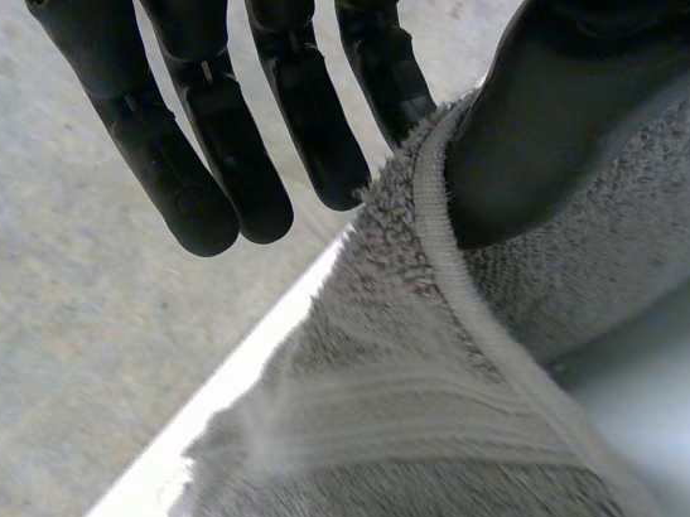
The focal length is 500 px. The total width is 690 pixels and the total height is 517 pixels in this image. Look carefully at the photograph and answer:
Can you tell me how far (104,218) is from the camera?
1.840 feet

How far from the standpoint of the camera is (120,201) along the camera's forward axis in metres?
0.568

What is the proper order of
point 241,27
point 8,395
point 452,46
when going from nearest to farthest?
1. point 8,395
2. point 241,27
3. point 452,46

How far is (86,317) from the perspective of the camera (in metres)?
0.551

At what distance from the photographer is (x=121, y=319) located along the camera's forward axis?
0.565 metres

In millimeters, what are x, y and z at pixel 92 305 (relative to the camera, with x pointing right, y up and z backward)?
(-282, -53, -553)

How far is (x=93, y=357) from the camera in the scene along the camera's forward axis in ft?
1.812

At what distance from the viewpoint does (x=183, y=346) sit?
59.1cm

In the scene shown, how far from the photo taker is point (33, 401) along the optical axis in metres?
0.527

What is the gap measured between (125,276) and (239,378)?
0.591ft

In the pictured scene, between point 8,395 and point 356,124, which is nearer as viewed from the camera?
point 8,395

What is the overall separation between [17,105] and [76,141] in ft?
0.222

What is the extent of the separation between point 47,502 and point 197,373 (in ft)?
0.648

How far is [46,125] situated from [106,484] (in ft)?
1.328

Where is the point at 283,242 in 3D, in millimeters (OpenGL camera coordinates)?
(-80, 21, -646)

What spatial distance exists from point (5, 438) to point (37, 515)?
8.9cm

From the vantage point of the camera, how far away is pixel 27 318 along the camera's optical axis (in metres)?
0.527

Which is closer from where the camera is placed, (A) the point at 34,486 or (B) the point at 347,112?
(A) the point at 34,486

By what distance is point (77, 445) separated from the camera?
0.543 meters

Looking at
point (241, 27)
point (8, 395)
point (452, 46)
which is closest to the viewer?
point (8, 395)

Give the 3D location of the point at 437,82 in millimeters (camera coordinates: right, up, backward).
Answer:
(142, 271, -753)

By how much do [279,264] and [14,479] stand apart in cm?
36.5
